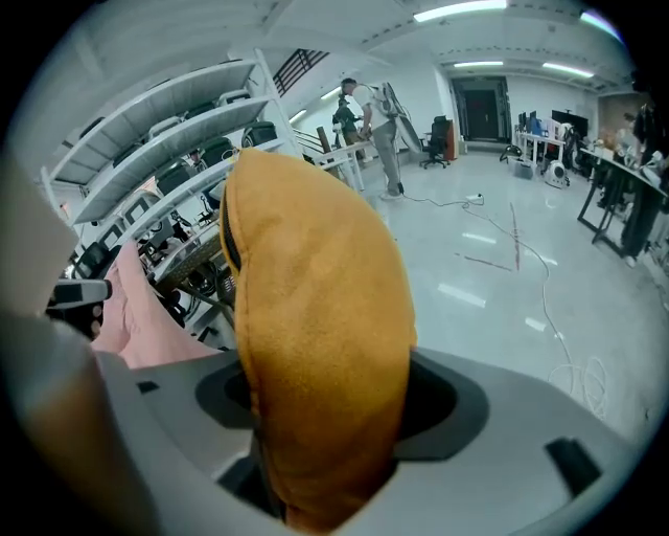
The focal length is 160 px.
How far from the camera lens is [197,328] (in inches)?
42.64

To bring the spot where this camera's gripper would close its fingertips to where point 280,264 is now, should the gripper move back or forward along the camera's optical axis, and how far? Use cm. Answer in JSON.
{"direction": "back", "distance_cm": 3.6}

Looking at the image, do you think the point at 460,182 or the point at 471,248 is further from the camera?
the point at 460,182

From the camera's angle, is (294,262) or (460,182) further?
(460,182)

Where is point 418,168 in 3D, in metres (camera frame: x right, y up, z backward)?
(1.759, 2.169, -2.900)

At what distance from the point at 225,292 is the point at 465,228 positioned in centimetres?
184.4

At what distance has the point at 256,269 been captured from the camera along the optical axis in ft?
0.231

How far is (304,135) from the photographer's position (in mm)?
4141

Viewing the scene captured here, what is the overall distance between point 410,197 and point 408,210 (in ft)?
1.406

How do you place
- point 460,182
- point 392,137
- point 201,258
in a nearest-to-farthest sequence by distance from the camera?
point 201,258, point 392,137, point 460,182

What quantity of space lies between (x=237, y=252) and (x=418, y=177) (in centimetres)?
317.6

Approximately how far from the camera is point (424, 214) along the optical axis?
57.19 inches

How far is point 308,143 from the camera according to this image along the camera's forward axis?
422.0 centimetres

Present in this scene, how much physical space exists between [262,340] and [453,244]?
4.377 feet

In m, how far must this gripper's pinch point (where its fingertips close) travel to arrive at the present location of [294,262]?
0.067

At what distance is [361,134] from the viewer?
159.6 centimetres

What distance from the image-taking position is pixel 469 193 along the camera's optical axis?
4.976 feet

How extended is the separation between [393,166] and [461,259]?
1.411m

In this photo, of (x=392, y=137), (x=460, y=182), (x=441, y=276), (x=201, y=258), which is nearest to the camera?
(x=201, y=258)

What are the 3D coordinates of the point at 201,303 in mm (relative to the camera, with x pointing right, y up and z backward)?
(-1244, -327, -1147)

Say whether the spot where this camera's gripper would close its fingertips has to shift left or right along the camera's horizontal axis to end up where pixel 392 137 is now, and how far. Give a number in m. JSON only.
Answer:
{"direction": "right", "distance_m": 0.625}

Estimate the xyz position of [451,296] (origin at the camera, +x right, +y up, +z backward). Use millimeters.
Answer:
(621, -164, -753)

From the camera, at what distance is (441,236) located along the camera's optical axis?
1.139m

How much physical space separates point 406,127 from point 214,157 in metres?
1.890

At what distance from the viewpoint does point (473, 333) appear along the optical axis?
575 mm

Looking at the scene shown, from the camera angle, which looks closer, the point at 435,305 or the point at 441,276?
the point at 435,305

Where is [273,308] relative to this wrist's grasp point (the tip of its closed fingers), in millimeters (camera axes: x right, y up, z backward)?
(-21, 35, 41)
